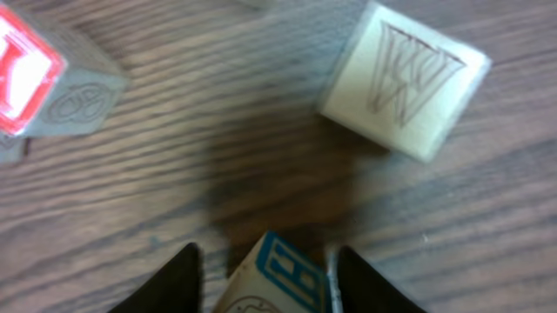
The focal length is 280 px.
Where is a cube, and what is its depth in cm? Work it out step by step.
Location: (409, 75)
Opposite edges: (344, 54), (460, 112)
Apparent size = √((460 - 344)² + (112 - 54)²) = 130 px
Physical size ≈ 3.1 cm
Distance from the camera = focal length × physical size / apparent size = 280 × 3.1 / 130 = 6.7 cm
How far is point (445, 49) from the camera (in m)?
0.065
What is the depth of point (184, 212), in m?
0.113
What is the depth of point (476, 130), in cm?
9.4
